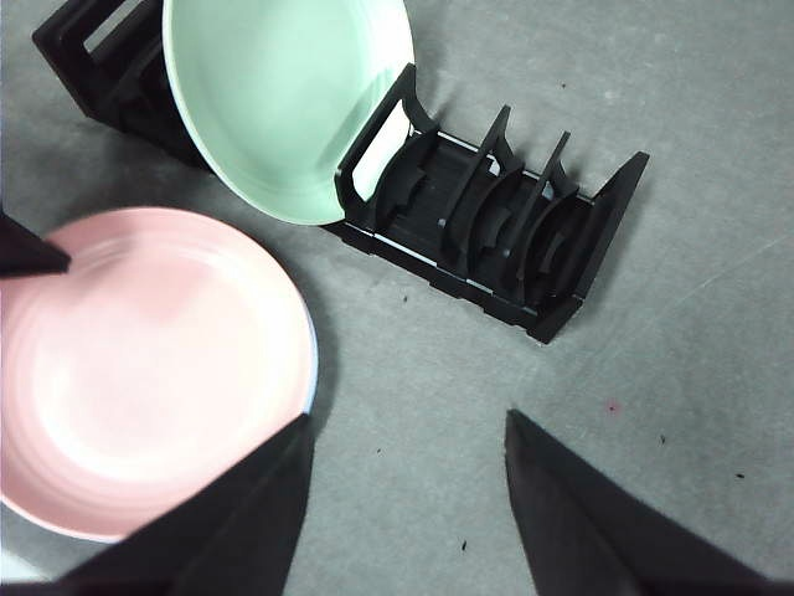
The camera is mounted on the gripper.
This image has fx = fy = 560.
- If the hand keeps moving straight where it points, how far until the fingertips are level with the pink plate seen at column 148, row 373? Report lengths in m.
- approximately 0.217 m
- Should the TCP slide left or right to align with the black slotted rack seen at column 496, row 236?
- right
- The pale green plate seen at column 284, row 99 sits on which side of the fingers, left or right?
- left
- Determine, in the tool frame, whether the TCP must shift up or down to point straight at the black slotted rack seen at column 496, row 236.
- down
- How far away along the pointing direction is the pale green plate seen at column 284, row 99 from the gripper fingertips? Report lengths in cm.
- approximately 29.5 cm
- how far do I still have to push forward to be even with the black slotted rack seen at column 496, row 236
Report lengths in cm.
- approximately 29.2 cm
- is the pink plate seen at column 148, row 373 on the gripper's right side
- nope
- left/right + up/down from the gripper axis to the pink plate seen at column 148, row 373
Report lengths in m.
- left 0.167 m / down 0.106 m
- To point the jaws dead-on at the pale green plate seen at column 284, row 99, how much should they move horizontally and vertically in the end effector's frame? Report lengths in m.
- left 0.082 m / up 0.059 m
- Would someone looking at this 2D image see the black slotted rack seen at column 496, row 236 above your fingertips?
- yep
